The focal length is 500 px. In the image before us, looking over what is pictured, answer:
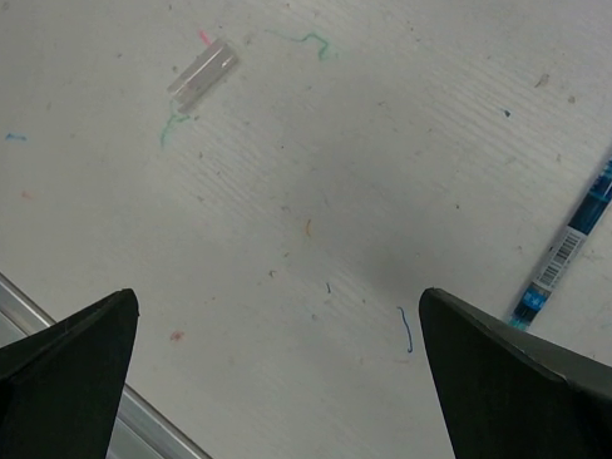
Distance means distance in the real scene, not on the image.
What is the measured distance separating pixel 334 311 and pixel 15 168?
217mm

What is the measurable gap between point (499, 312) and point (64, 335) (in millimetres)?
203

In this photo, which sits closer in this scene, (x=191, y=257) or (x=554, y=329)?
(x=554, y=329)

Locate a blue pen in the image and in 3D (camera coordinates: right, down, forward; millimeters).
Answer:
(581, 225), at (121, -2, 222)

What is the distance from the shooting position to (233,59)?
0.841 feet

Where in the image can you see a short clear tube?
(203, 74)

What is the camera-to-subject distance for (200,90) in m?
0.263

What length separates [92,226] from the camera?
0.291 metres

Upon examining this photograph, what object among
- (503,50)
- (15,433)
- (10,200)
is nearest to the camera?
(15,433)

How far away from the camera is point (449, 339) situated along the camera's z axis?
126mm

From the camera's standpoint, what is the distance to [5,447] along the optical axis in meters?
0.076

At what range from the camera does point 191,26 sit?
0.260 meters

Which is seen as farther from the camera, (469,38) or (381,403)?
(381,403)

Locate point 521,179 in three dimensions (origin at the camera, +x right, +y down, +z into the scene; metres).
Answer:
(0.100, -0.023, 0.232)

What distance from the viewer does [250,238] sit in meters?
0.268

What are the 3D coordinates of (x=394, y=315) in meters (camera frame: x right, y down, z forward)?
(0.045, 0.043, 0.255)

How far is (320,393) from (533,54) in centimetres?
19.8

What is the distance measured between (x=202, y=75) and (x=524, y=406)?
228 millimetres

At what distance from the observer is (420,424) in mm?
259
